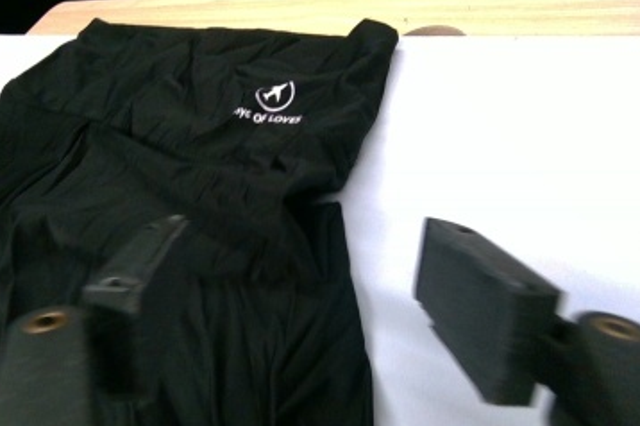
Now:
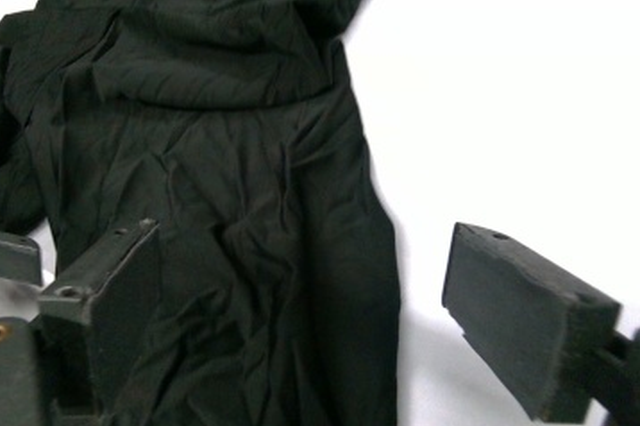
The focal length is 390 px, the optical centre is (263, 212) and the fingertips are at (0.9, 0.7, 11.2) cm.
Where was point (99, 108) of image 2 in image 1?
[56, 253]
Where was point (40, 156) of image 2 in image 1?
out of view
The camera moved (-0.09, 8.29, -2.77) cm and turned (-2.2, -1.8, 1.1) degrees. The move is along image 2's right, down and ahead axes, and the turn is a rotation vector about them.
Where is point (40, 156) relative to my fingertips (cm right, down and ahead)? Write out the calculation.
Match in image 1: out of view, so can't triangulate
Depth by eye ~ 24.5 cm
Right of the camera ~ -14.2 cm
Down from the camera ~ -3.5 cm
From the fingertips = (right, down, depth) - fingertips = (-14.2, -3.5, 24.5) - (0.9, 0.7, 11.2) = (-15.1, -4.2, 13.3) cm
Between the fingers? no
